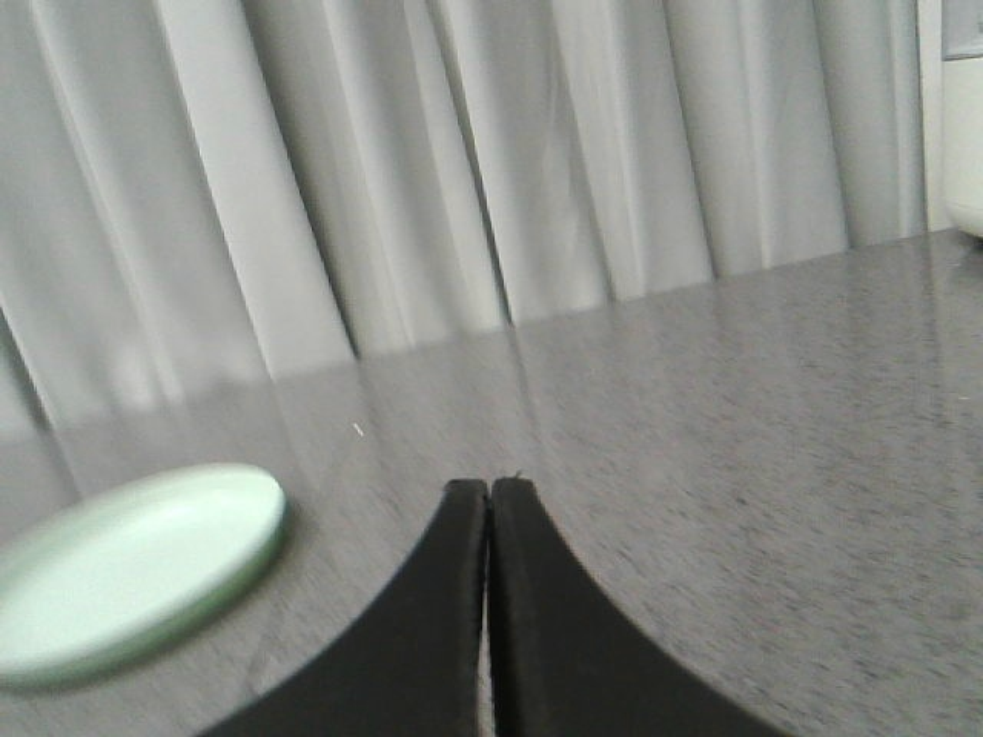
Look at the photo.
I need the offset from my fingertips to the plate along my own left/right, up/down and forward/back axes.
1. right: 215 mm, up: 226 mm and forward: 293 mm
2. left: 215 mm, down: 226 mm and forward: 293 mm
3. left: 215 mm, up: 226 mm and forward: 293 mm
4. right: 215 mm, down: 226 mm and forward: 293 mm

2

